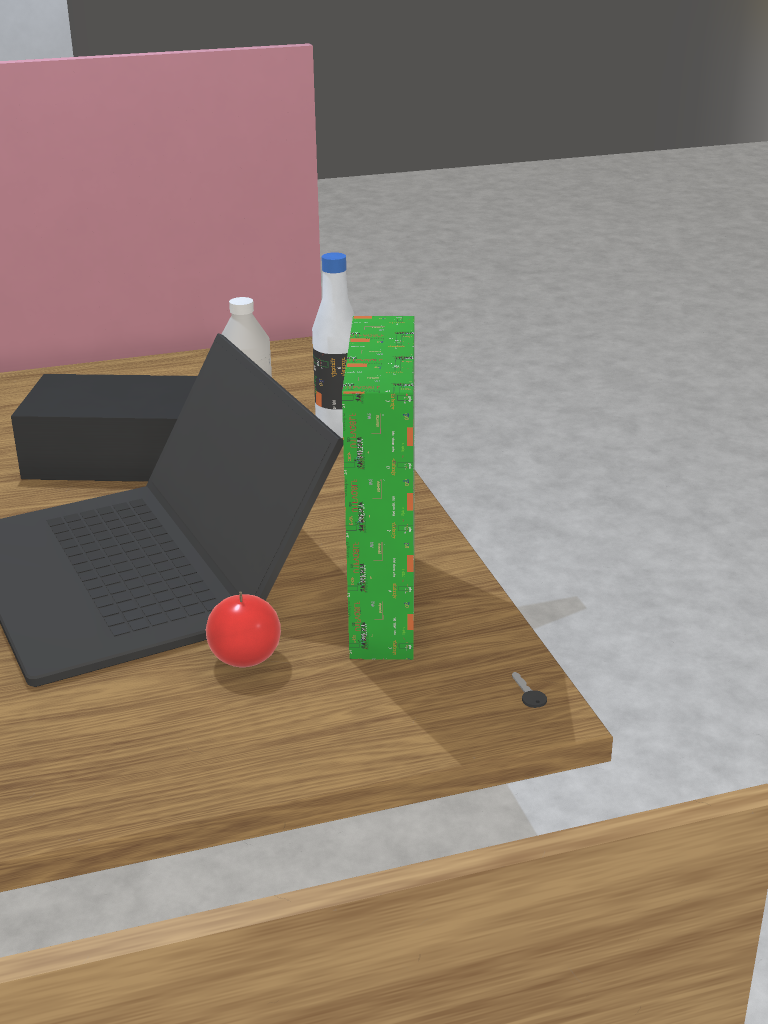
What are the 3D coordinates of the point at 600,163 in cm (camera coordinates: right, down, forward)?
(99.8, -160.6, 595.5)

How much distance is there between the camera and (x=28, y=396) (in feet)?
5.18

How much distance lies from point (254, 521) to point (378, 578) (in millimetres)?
185

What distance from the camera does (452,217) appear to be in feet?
16.98

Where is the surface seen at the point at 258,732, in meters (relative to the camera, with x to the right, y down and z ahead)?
(-0.110, 0.192, 1.128)

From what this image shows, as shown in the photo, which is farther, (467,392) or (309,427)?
(467,392)

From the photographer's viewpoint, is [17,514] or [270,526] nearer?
[270,526]

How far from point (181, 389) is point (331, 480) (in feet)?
0.72

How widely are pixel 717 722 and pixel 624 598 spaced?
424 millimetres

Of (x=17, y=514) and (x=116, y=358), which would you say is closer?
(x=17, y=514)

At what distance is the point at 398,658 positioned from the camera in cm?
122.1

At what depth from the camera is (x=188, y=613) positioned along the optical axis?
1274 millimetres

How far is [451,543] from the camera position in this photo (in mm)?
1418

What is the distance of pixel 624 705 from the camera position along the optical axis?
2323 mm

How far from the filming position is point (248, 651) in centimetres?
118.2

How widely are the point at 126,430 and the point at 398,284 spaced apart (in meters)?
3.01

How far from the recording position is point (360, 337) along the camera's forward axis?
1.21 m
